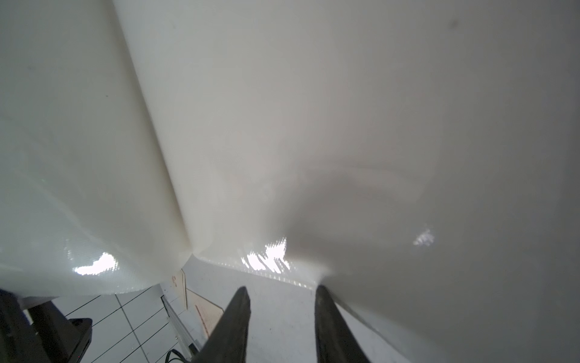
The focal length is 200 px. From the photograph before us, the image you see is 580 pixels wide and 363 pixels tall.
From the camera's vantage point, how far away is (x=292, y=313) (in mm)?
127

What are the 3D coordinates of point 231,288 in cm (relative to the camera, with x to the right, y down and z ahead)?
(-4.4, 8.9, 18.1)

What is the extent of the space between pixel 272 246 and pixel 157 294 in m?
0.680

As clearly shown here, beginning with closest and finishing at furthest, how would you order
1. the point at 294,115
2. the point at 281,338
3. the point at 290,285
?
the point at 294,115 < the point at 290,285 < the point at 281,338

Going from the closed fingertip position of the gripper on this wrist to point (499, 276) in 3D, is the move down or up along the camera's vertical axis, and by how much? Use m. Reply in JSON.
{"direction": "up", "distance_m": 0.028}

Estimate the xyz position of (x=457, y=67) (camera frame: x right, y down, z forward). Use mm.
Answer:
(37, -22, 43)

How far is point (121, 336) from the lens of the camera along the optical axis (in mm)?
548

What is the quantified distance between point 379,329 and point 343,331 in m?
0.029

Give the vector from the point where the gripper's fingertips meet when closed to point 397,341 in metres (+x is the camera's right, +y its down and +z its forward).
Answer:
(0.045, 0.008, -0.016)

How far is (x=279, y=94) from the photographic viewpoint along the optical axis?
0.062 m

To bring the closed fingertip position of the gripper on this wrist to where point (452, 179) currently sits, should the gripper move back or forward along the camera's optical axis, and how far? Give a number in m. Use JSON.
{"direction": "back", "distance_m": 0.046}

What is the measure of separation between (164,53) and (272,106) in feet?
0.211

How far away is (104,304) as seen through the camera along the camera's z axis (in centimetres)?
52.0

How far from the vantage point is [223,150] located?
8.8cm

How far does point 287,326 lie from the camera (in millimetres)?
138

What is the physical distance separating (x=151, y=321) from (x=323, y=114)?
78.3cm

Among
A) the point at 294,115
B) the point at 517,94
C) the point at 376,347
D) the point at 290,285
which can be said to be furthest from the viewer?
the point at 290,285

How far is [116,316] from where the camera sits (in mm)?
538

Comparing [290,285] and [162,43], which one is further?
[290,285]

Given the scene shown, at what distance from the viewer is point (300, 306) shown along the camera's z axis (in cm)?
11.8

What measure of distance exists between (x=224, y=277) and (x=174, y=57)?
0.535ft

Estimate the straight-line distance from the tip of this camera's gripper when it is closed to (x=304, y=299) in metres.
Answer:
0.025

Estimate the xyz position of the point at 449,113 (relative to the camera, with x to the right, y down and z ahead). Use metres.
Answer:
(0.038, -0.014, 0.045)

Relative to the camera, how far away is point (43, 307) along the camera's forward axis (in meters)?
0.146

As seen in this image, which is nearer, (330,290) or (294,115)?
(294,115)

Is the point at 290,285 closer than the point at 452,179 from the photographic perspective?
No

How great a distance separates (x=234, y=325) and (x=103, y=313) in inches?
26.93
